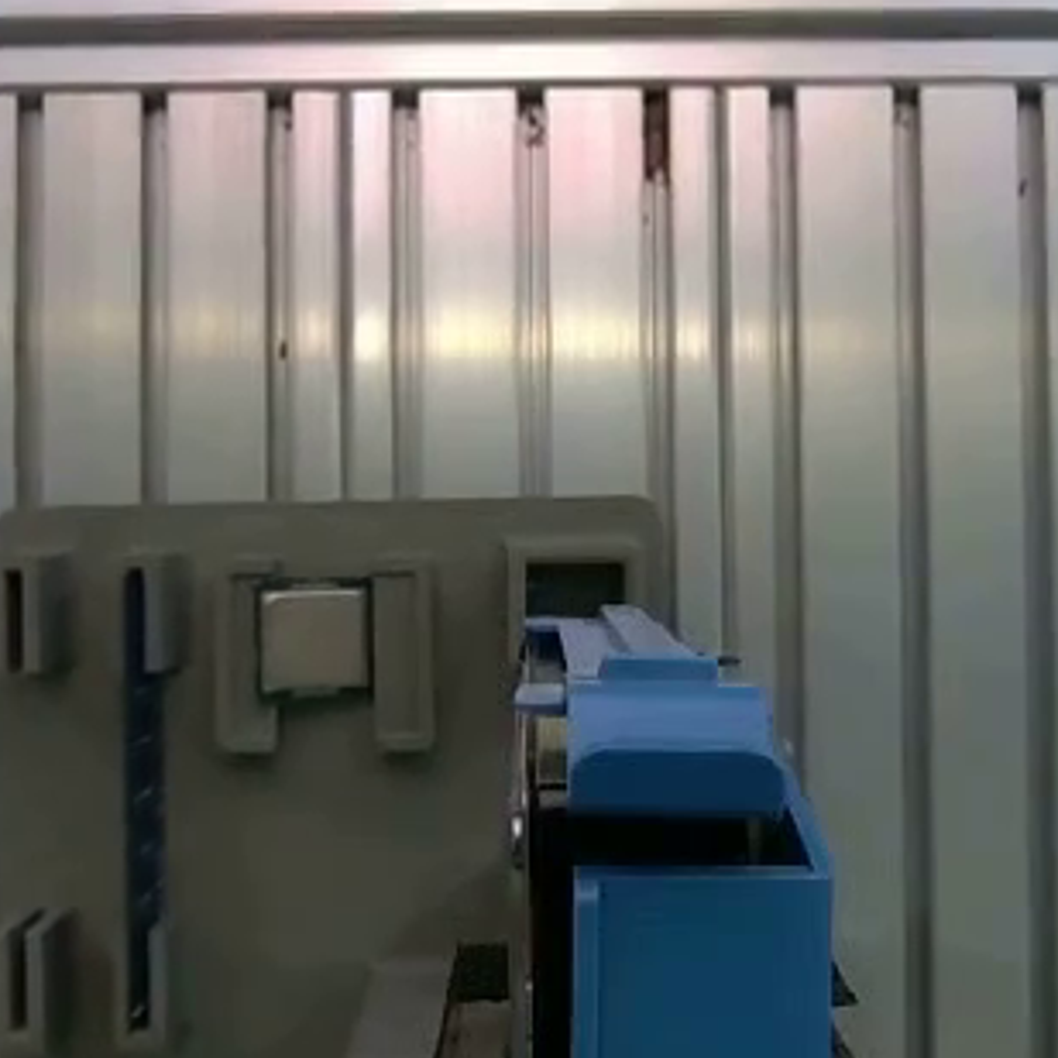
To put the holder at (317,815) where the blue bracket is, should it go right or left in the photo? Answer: Right
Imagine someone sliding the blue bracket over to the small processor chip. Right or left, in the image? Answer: Left
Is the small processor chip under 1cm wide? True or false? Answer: False
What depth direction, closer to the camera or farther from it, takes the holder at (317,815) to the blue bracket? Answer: Closer
